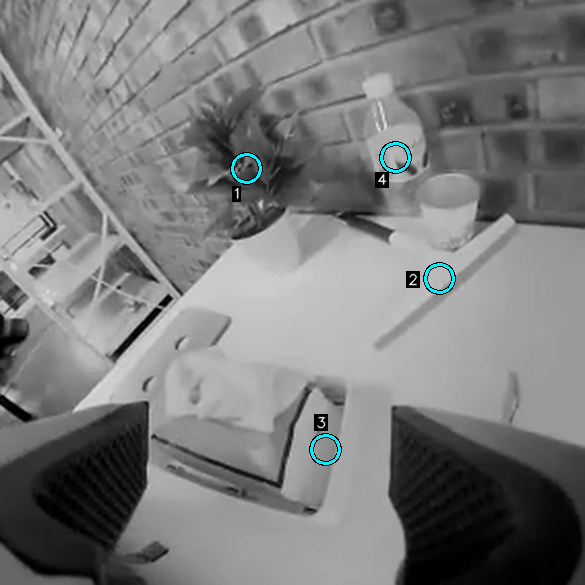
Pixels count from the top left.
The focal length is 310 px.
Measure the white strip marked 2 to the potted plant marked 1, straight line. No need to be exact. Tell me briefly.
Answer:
10 inches or so.
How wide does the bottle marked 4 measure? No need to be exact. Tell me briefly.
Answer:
3 inches
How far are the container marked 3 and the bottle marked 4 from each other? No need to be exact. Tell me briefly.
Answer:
It comes to 12 inches.
